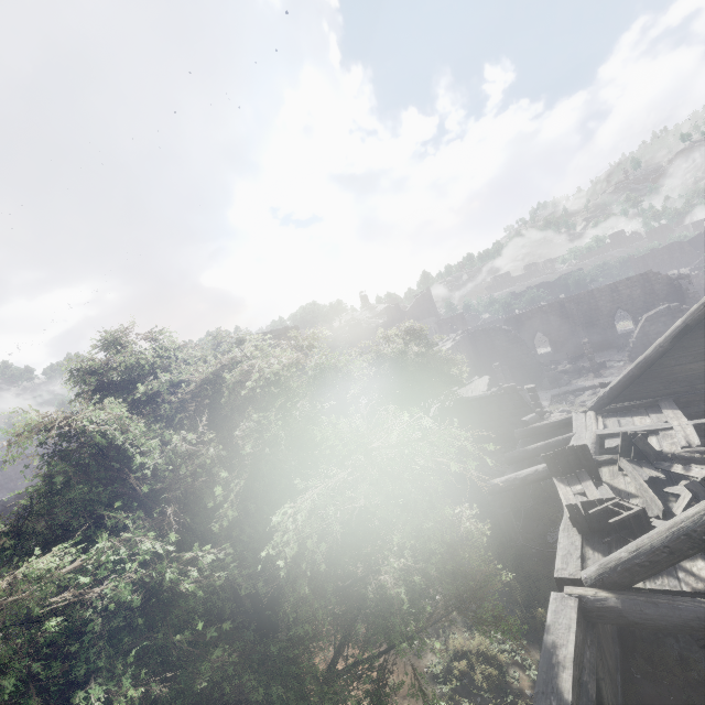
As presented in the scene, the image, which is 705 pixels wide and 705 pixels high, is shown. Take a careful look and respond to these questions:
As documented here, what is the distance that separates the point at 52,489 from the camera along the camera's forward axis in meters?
3.87

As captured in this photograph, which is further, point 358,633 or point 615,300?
point 615,300

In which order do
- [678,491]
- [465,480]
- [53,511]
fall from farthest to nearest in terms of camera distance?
[465,480] → [678,491] → [53,511]

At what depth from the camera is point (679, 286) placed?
35938 mm

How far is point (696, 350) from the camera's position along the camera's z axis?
1122 cm

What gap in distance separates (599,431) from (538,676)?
28.2 ft

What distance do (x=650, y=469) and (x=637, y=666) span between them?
4.00m

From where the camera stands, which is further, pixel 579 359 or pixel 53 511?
pixel 579 359

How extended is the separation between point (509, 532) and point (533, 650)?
316 centimetres

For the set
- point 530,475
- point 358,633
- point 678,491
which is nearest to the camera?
point 358,633

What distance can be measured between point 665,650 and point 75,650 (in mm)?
10624

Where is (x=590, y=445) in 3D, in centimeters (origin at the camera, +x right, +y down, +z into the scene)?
(680, 265, 1005)

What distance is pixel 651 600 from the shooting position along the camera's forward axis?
4.86 metres

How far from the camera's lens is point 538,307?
4266cm

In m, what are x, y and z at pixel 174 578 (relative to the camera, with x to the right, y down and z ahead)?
(-1.58, 2.00, 3.12)

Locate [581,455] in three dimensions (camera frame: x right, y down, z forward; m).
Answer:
(5.50, 2.48, 8.48)

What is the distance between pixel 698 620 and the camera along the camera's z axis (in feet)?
14.8

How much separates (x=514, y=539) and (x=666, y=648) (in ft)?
12.1

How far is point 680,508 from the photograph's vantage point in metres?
6.24

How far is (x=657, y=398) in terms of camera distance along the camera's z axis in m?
11.9

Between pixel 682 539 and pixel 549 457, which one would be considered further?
pixel 549 457

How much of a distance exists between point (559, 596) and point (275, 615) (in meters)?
4.31

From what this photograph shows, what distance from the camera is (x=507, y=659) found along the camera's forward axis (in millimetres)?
7734
